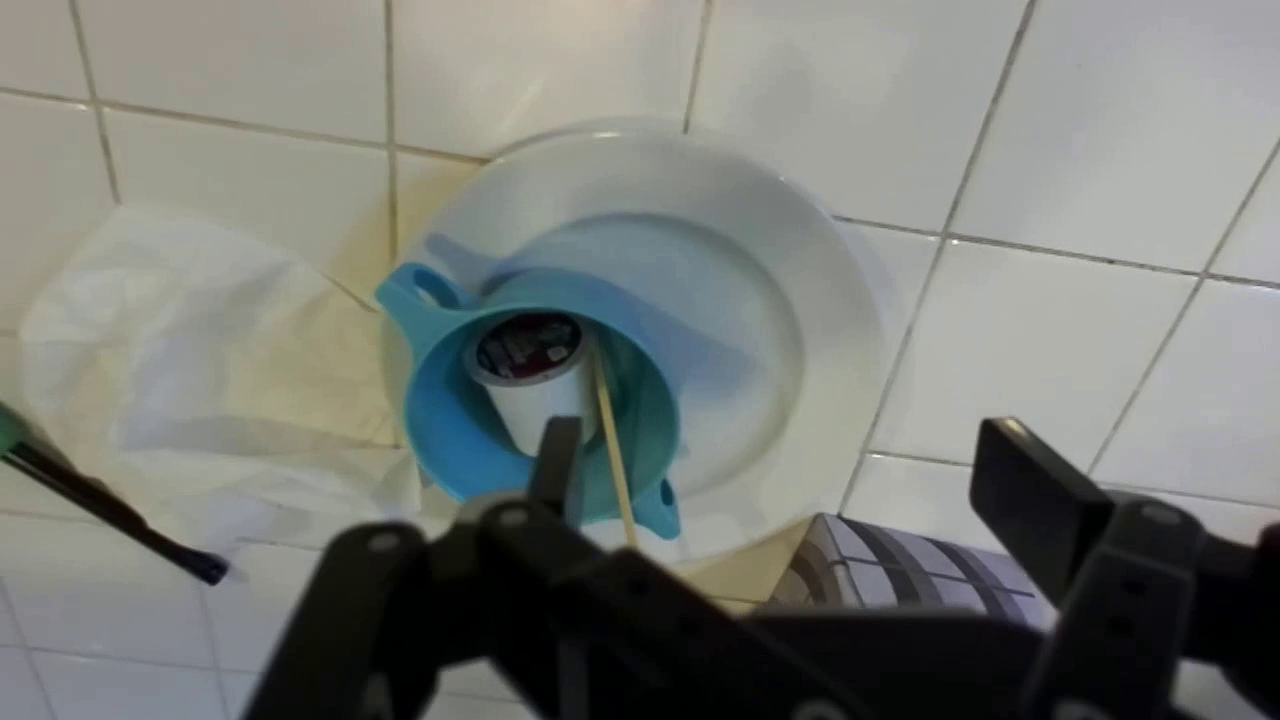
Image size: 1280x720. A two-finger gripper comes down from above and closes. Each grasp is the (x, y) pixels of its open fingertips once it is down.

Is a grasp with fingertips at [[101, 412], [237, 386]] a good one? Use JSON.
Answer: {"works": true}

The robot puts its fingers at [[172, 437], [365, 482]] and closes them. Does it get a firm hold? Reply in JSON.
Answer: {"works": false, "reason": "too_narrow"}

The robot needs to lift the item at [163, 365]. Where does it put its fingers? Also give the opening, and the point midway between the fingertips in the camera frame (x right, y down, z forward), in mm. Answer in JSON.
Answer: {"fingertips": [[216, 381], [317, 530]], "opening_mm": 87, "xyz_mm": [-171, 45, 336]}

